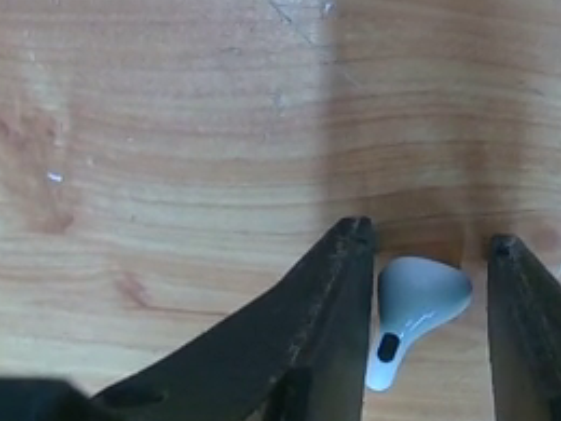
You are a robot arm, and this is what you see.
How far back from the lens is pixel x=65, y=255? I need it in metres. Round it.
0.17 m
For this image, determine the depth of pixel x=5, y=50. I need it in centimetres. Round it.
15 cm
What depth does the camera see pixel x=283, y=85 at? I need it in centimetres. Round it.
14 cm
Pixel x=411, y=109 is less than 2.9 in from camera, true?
Nope
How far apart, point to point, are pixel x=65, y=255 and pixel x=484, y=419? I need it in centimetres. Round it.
9 cm
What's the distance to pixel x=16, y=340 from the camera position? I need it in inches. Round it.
7 in
